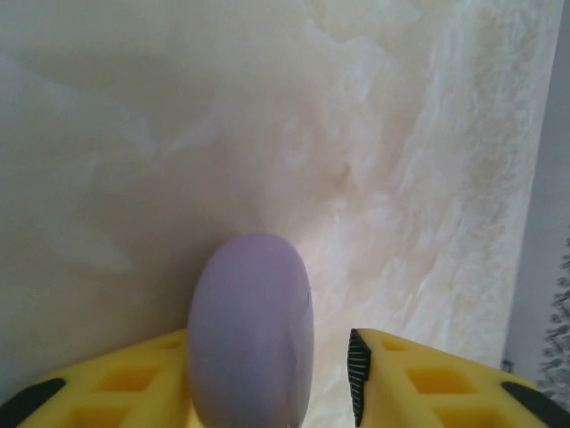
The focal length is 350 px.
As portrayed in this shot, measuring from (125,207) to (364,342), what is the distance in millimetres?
60

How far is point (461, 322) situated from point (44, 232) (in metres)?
0.309

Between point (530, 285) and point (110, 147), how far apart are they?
606 millimetres

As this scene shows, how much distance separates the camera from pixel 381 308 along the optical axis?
17.3 centimetres

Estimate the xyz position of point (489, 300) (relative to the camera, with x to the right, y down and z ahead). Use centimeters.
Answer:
(21.1, 8.3, 34.9)

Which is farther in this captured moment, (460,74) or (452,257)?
(452,257)

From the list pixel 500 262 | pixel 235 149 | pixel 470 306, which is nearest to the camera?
pixel 235 149

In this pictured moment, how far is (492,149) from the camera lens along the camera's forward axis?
0.851 ft

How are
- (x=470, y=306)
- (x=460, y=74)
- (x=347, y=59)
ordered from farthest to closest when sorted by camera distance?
1. (x=470, y=306)
2. (x=460, y=74)
3. (x=347, y=59)

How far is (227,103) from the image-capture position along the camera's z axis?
0.287 feet

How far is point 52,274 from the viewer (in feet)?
0.218

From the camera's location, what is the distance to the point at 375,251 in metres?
0.157

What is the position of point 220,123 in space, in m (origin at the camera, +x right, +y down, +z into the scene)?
(-0.015, -0.023, 0.087)

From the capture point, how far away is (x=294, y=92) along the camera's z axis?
103mm

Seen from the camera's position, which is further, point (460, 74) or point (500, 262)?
point (500, 262)

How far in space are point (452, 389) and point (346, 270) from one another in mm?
77

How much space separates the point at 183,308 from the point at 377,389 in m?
0.050

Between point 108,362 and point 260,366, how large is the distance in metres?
0.032

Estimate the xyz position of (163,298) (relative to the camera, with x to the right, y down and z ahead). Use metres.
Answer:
(-0.028, 0.020, 0.085)

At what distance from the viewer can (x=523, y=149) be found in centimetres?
33.6

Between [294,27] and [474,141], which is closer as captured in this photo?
[294,27]

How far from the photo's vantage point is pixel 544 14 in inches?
11.73

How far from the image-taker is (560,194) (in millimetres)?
456
